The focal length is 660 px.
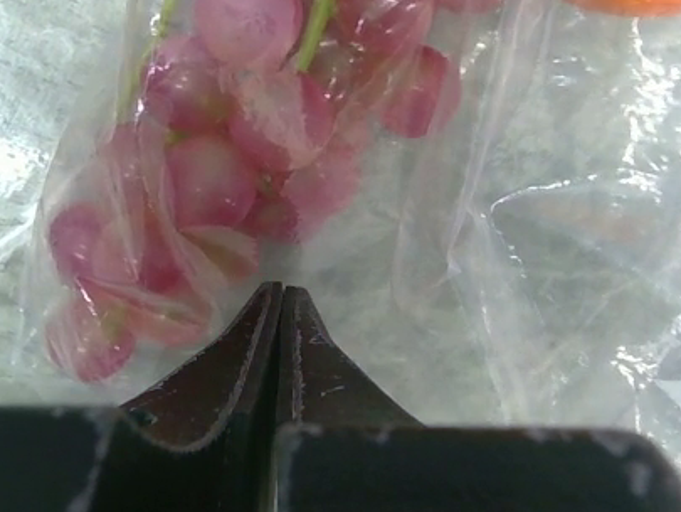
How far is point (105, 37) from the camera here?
0.436ft

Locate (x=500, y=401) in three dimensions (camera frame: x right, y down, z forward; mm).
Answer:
(47, 43, 200)

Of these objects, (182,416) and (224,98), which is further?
(224,98)

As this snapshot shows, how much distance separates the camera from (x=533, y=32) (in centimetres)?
15.5

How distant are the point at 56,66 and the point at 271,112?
47mm

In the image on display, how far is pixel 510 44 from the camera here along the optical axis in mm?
154

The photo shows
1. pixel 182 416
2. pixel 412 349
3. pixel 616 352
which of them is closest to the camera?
pixel 182 416

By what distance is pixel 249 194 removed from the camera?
0.132 metres

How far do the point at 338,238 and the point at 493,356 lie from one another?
0.062 meters

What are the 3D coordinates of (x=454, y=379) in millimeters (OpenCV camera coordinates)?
(33, 35, 192)

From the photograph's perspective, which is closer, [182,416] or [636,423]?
[182,416]

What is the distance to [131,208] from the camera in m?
0.127

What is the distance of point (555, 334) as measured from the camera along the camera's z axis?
0.197 m

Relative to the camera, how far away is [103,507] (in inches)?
1.39

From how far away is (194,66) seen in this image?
0.122 meters

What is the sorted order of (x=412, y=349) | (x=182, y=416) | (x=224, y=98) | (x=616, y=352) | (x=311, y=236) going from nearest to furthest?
(x=182, y=416), (x=224, y=98), (x=311, y=236), (x=412, y=349), (x=616, y=352)

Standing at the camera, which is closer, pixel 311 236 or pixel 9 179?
pixel 9 179

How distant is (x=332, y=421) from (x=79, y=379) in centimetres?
8.8

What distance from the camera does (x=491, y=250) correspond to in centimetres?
18.0

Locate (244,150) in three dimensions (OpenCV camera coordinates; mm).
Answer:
(-19, -21, 129)

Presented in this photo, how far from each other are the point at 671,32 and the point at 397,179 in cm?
8.4

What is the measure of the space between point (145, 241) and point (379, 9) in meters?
0.065

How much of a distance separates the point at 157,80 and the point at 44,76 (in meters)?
0.028
